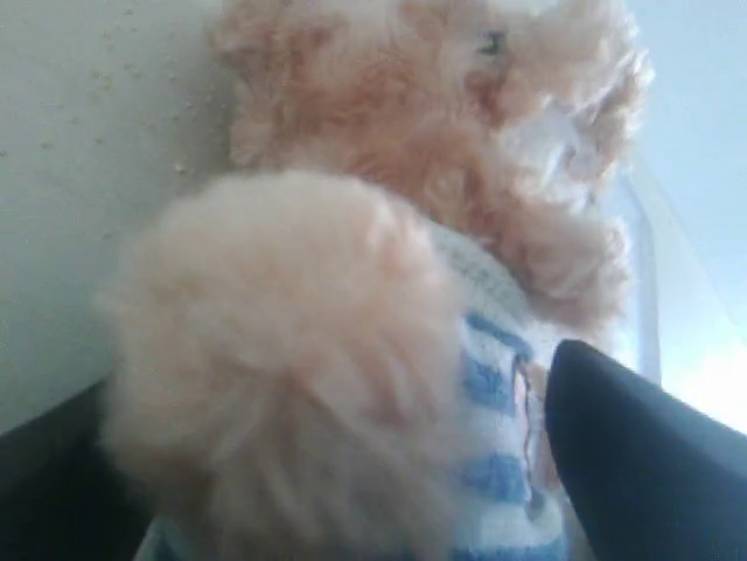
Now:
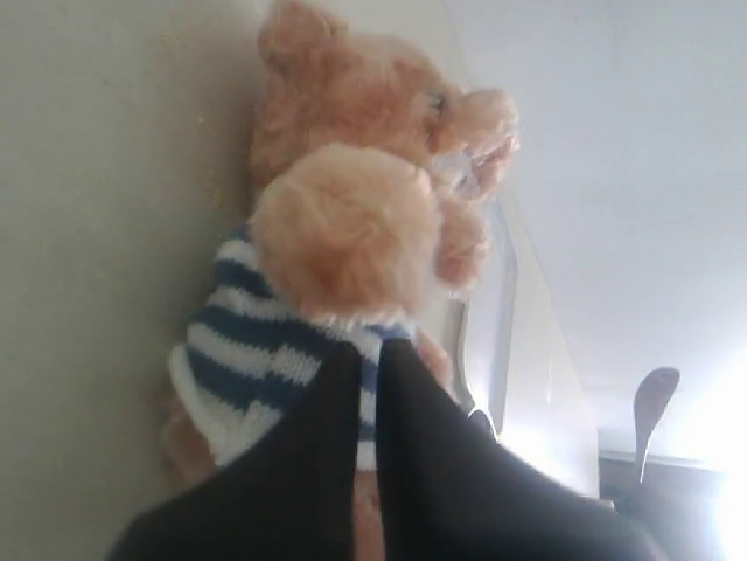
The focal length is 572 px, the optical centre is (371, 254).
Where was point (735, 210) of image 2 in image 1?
out of view
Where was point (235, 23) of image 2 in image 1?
[210, 25]
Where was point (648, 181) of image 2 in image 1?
out of view
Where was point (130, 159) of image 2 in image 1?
[69, 253]
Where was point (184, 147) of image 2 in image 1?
[158, 213]
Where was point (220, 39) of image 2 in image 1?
[189, 51]
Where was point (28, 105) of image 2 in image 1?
out of view
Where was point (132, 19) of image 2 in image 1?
[42, 54]
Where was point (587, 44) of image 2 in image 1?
out of view
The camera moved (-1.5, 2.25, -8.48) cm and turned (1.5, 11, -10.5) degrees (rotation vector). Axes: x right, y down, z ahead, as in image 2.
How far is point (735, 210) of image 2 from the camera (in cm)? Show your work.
Match in image 1: out of view, so can't triangulate
Estimated depth: about 80.0 cm
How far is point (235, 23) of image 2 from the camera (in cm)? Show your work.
Match in image 1: (210, 25)
Lens distortion: small
With the camera's turn undone = (210, 25) rotated by (-1.5, -11, 10.5) degrees = (134, -10)
Shift in x = 134 - 235 = -101 px
Pixels from centre = 134 - 371 = -237 px
Depth = (focal length * move right - pixels from centre * move ahead) / shift = (572 * (-1.5) - (-237) * (-8.48)) / (-101) = (-858 - 2009.76) / (-101) = -2867.76 / (-101) = 28.4 cm
